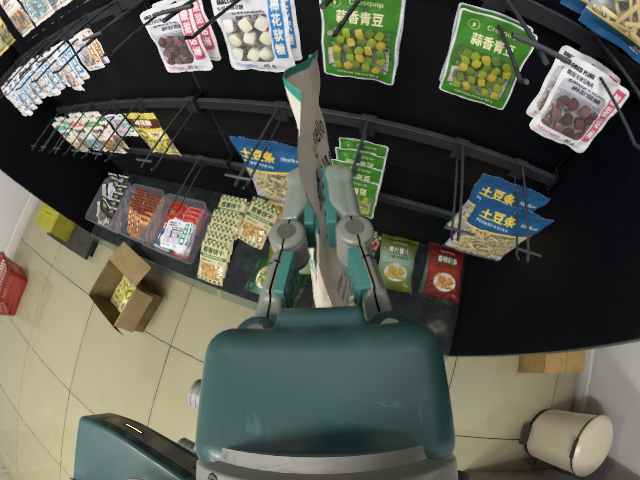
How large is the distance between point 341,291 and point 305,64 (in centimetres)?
9.9

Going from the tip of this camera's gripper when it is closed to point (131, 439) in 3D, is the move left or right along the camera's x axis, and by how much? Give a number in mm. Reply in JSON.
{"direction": "left", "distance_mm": 262}

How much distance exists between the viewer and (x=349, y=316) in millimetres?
66

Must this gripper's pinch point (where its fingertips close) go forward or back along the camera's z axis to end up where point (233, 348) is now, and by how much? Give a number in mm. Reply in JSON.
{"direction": "back", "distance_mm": 61}

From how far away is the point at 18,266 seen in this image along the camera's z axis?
127.1 cm

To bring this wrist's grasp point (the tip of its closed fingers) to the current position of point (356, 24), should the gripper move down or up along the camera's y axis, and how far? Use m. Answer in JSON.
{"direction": "up", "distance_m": 0.263}

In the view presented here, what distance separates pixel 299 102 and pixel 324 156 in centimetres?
8.8

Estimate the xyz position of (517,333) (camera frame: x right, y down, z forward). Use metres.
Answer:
(0.462, 0.219, 0.525)

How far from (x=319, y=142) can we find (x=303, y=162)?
7.1 centimetres

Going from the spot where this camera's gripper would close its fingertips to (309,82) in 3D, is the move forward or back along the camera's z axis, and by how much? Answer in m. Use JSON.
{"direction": "back", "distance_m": 0.026}

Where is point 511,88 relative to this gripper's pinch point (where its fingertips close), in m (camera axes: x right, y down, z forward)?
(0.281, -0.204, 0.189)

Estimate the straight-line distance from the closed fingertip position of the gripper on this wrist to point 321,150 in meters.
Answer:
0.038

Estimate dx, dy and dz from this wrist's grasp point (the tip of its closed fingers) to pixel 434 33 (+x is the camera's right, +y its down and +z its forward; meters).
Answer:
(0.189, -0.323, 0.236)

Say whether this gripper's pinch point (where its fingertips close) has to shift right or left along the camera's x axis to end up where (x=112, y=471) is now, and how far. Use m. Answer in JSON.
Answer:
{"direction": "left", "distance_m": 0.301}

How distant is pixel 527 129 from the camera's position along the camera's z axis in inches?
17.44

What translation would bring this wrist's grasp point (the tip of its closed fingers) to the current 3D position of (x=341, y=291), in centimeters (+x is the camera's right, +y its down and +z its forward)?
(1.0, 4.3, 1.4)

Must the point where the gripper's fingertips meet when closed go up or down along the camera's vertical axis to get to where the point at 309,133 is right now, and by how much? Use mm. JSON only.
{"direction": "up", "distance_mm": 23}

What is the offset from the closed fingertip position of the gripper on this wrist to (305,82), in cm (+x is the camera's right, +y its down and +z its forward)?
(-0.6, -3.7, -2.8)

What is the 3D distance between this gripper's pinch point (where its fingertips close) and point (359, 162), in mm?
505

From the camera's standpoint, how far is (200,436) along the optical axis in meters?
0.046
